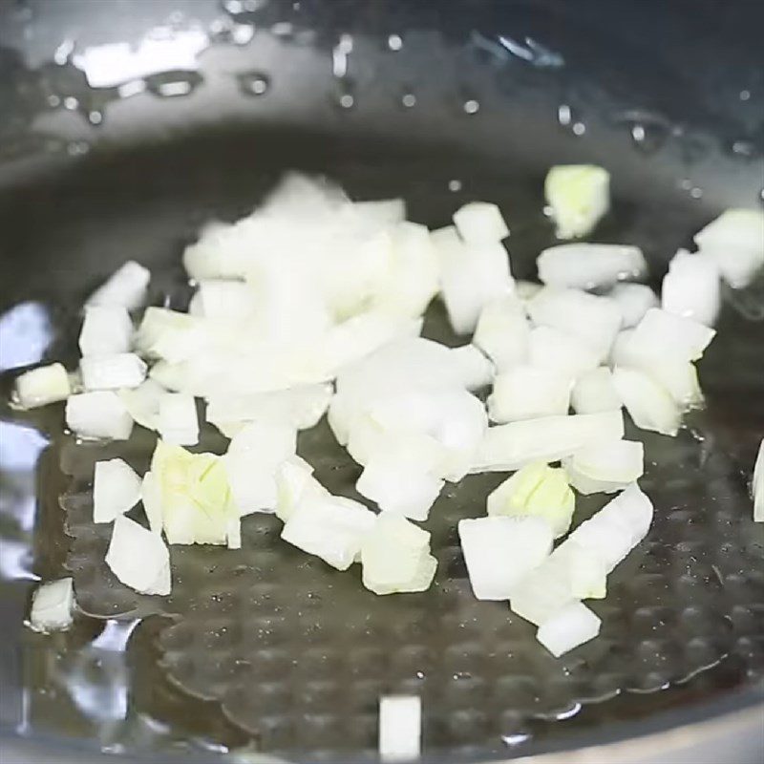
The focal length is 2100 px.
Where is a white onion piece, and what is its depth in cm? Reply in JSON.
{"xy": [544, 439], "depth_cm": 29.8}
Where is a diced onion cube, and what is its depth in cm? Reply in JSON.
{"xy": [590, 265], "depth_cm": 32.8}
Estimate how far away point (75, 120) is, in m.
0.352
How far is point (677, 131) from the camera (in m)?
0.349
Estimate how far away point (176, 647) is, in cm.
28.2
